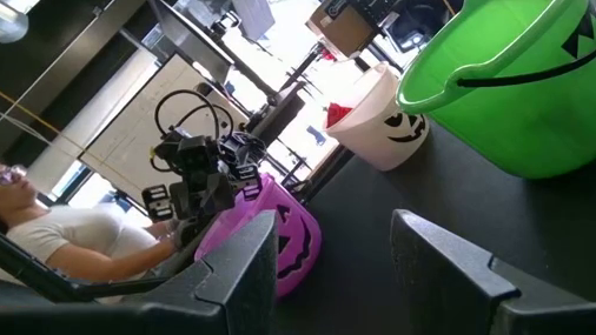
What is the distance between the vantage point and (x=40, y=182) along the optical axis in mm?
3401

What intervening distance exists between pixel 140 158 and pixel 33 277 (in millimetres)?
2514

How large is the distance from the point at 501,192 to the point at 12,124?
3946 mm

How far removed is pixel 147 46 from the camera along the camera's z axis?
135.06 inches

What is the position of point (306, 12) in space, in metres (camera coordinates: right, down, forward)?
(0.082, -1.427, 3.479)

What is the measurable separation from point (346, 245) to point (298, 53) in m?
3.18

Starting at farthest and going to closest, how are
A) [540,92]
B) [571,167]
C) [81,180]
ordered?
[81,180] > [571,167] > [540,92]

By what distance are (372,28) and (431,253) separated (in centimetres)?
243.4

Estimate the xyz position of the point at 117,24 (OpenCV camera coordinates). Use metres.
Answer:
(-1.574, -1.252, 3.316)

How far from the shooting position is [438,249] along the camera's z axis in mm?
77

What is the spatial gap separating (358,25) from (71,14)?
2550 mm

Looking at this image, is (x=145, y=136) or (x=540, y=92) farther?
(x=145, y=136)

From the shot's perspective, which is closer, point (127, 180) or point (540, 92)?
point (540, 92)

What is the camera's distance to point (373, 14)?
2258mm

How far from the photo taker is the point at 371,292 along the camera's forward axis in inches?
15.99

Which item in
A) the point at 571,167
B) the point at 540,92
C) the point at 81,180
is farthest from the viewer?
the point at 81,180

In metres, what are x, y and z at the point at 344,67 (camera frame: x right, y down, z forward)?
(0.357, -0.766, 2.908)

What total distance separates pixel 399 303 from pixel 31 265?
26.50 inches

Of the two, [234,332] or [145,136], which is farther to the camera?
[145,136]

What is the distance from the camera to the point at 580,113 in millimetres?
260

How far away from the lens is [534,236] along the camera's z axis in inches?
11.44

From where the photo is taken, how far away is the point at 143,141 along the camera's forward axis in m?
3.06

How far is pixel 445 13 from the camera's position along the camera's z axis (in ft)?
7.61
